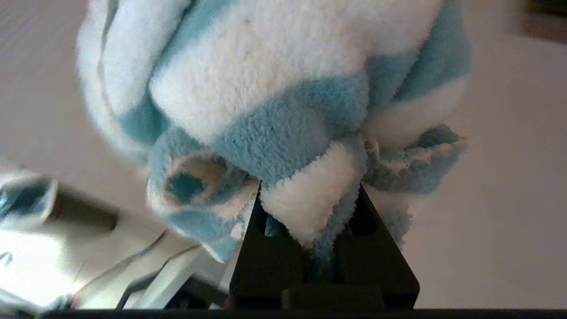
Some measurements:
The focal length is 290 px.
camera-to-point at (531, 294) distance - 24.4 centimetres.
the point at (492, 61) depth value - 32.6 centimetres.
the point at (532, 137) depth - 29.2 centimetres.
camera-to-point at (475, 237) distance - 26.5 centimetres.
